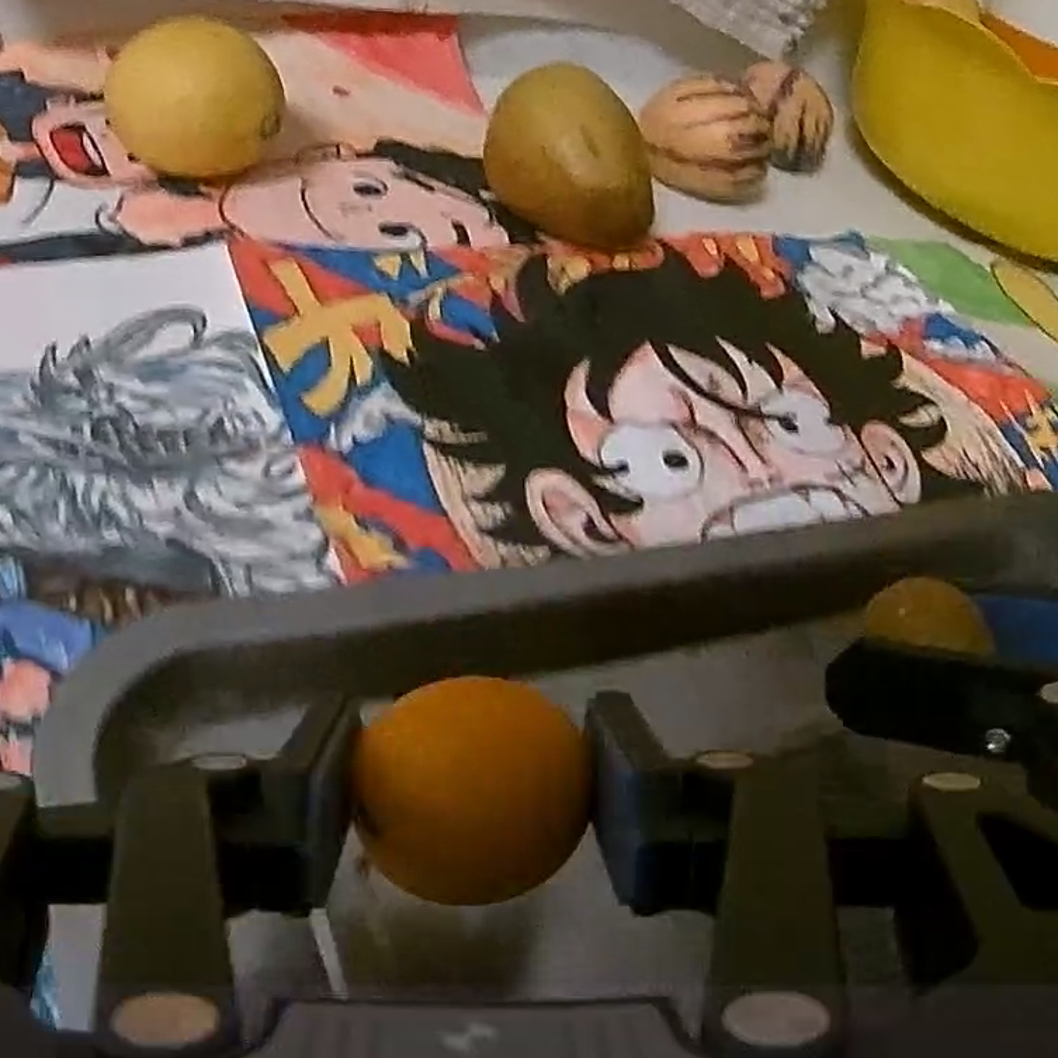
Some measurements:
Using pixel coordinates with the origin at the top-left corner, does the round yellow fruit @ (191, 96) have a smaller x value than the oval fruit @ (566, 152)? yes
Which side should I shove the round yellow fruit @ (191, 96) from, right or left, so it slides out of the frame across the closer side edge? right
